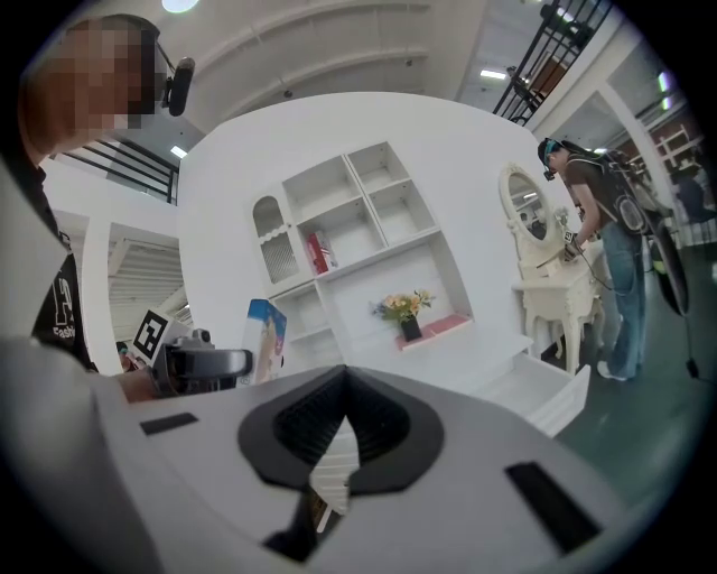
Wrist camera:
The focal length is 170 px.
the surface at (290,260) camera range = 869 mm
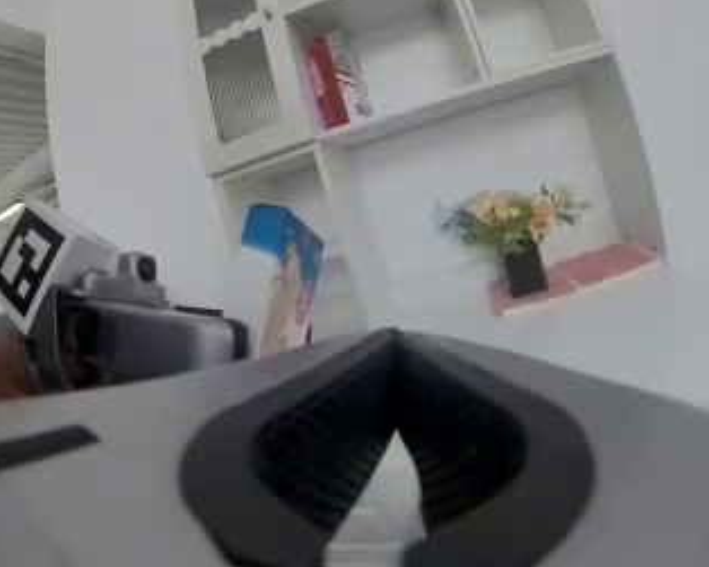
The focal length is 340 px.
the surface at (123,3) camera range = 984 mm
